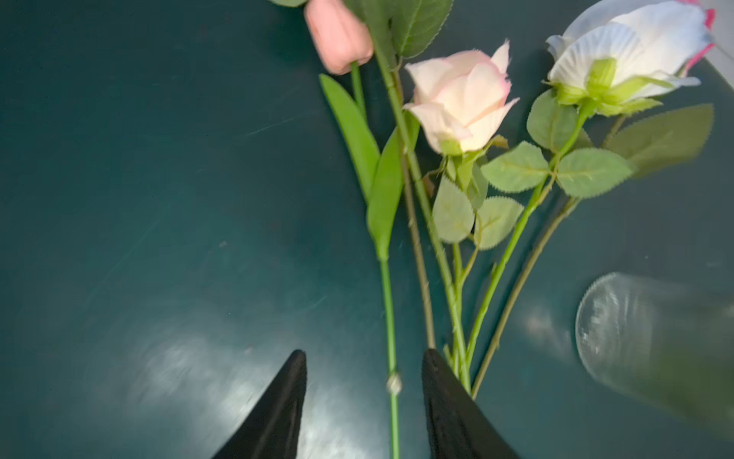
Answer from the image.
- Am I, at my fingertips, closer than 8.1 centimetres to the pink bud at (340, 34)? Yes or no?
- no
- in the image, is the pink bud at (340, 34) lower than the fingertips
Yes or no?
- no
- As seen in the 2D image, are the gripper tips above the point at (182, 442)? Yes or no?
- yes
